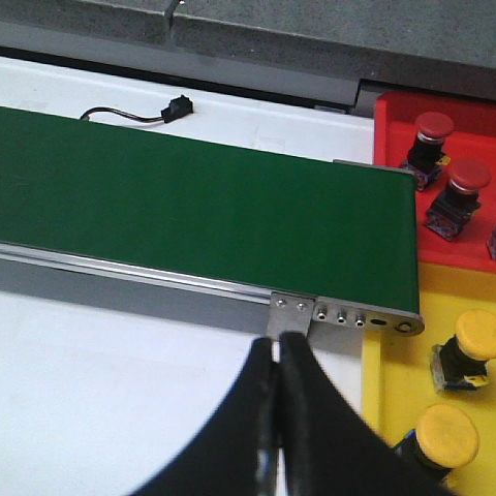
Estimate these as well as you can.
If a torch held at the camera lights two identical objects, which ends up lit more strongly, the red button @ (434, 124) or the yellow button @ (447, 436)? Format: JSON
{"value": "the yellow button"}
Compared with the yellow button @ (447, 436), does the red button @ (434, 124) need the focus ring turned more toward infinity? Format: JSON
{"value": "yes"}
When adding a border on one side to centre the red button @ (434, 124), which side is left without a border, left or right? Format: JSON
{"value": "left"}
